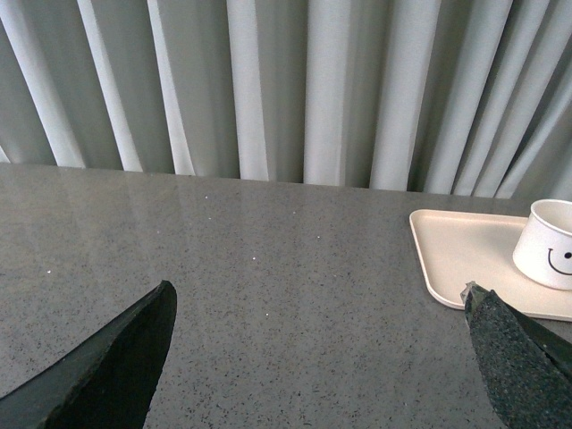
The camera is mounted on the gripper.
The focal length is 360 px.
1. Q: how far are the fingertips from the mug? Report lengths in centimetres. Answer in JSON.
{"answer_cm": 43.5}
